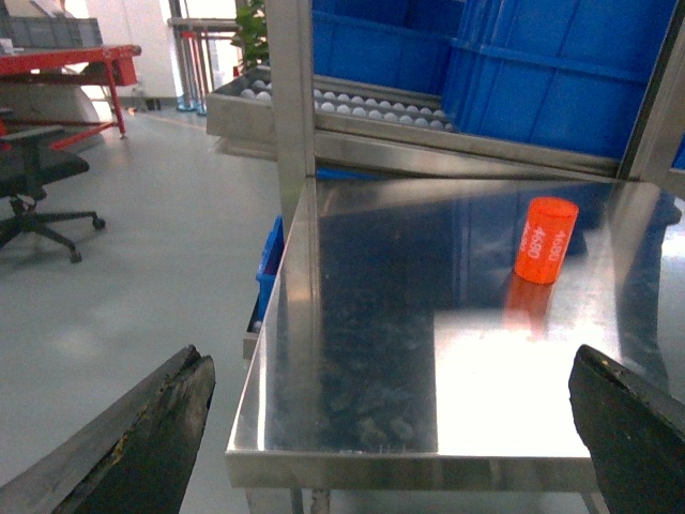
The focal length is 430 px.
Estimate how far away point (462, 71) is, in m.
0.883
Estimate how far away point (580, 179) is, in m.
0.781
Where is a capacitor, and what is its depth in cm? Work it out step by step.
Location: (545, 239)
Opposite edges: (530, 282), (557, 198)
Apparent size = √((557 − 530)² + (282 − 198)²) = 88 px
True size ≈ 9.5 cm
Depth = focal length × true size ÷ apparent size = 430 × 9.5 ÷ 88 = 46.4 cm
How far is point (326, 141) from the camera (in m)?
0.742
